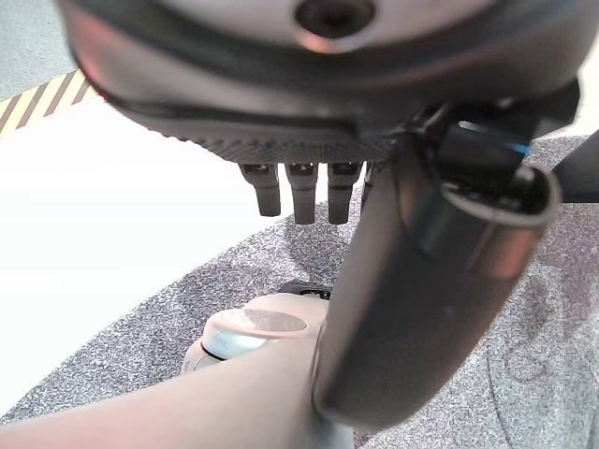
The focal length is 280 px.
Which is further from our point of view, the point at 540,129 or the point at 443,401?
the point at 443,401

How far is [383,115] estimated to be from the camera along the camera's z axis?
0.055 metres

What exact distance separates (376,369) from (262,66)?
0.248ft

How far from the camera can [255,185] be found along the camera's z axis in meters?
0.150

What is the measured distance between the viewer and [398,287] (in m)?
0.063

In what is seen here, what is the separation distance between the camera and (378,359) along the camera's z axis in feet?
0.245

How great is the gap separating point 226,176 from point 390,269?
1.711ft

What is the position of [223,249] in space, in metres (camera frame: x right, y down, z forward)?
(-0.164, 0.026, 0.511)

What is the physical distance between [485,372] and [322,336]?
523 mm

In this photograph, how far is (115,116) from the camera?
55.0cm

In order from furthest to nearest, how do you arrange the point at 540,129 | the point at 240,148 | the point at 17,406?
1. the point at 17,406
2. the point at 240,148
3. the point at 540,129

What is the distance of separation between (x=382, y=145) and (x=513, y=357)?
58.8cm

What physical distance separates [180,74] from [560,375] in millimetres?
690

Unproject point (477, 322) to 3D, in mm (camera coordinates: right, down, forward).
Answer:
(38, 20, 65)

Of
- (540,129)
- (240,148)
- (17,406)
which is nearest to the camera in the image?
(540,129)

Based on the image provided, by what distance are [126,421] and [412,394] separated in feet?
0.239

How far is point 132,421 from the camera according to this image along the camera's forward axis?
66 mm

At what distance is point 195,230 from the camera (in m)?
0.516

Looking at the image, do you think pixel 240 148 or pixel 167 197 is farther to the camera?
pixel 167 197

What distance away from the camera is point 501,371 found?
1.598 feet

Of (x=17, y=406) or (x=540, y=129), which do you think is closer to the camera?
(x=540, y=129)

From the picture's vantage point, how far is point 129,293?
0.492m

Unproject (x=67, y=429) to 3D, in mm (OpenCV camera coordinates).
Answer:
(-53, 42, 60)
